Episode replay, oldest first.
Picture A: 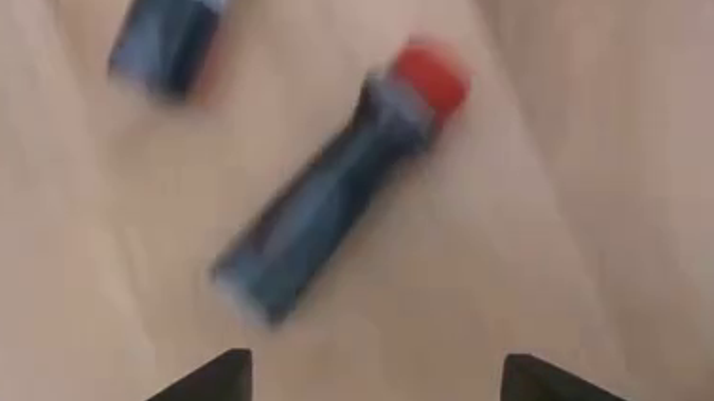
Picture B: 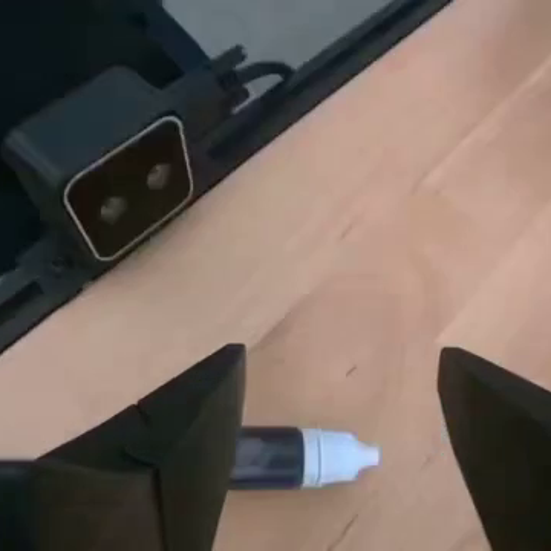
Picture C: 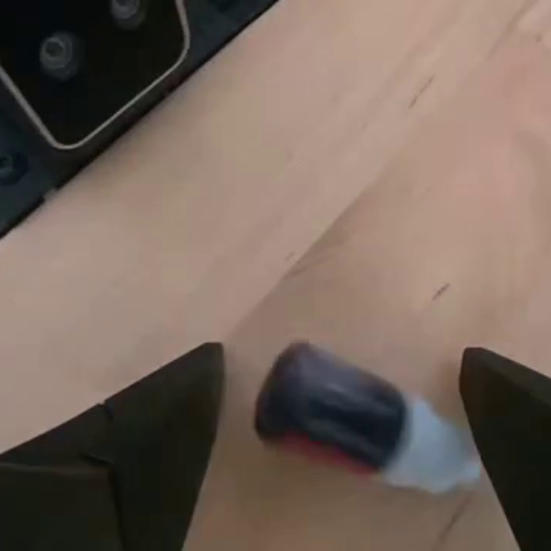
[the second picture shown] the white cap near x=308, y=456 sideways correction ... left 10 mm
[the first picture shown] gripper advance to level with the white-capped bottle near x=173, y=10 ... 43 mm
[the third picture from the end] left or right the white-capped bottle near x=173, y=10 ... left
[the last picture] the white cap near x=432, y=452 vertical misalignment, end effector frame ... down 12 mm
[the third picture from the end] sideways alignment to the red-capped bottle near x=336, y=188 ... left 10 mm
